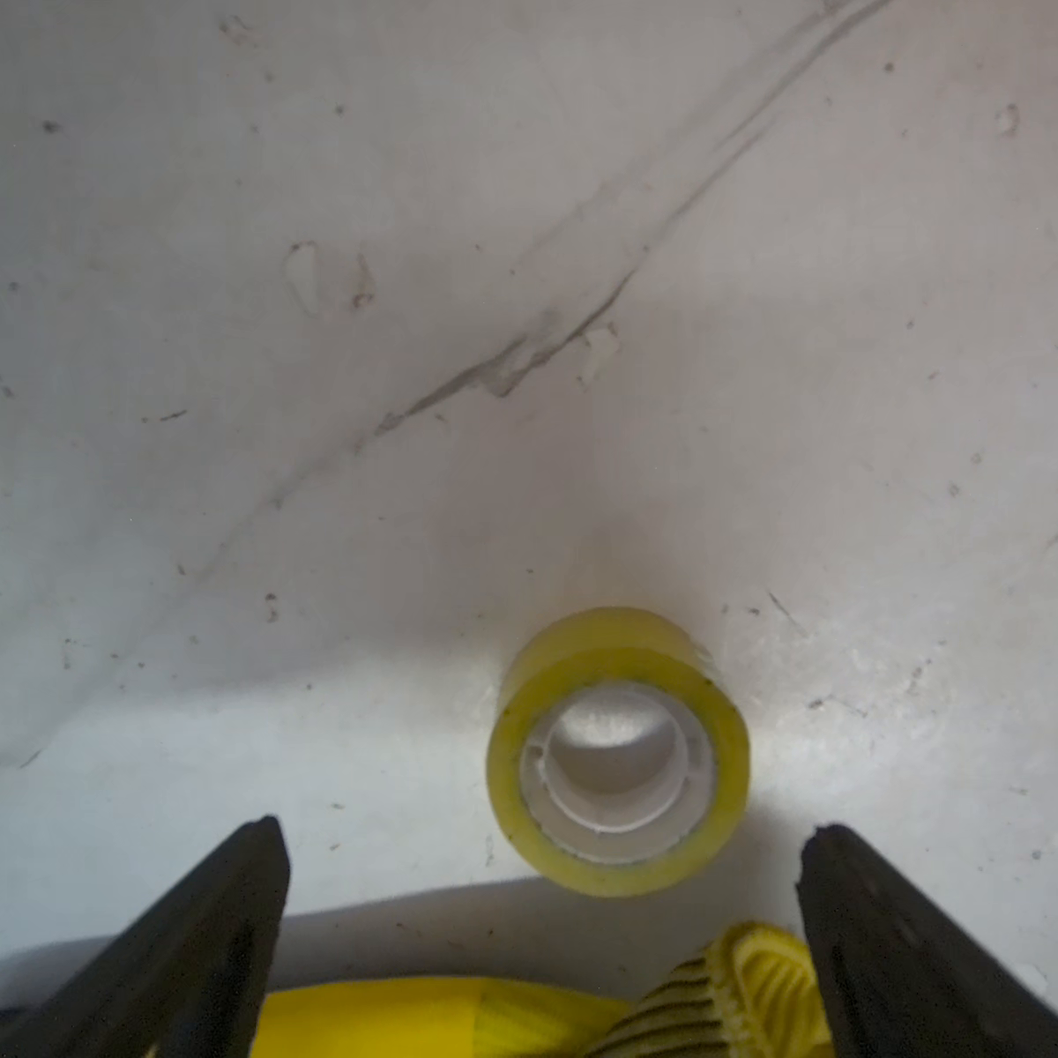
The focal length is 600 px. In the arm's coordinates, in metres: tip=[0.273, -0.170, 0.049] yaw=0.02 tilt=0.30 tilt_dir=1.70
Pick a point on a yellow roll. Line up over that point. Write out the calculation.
Yellow roll: pixel (614, 835)
Going straight down, the gripper lands at: (556, 745)
Gap right in the picture ≈ 0.012 m
Gap up in the picture ≈ -0.012 m
Picture right, in the arm's axes = (cos(yaw), sin(yaw)) = (cos(0.02), sin(0.02)) = (1.000, 0.020)
Picture up, in the arm's axes = (-sin(yaw), cos(yaw)) = (-0.020, 1.000)
Move = gap right × picture right + gap up × picture up = 0.012 × (1.000, 0.020) + (-0.012) × (-0.020, 1.000) = (0.012, -0.012) m
Goal = tip + move = (0.273, -0.170) + (0.012, -0.012) = (0.285, -0.182) m
Distance to move = √(0.012² + (-0.012)²) = 0.017 m
Lined up before moving (within 0.02 m)? 0.017 < 0.02, so yes
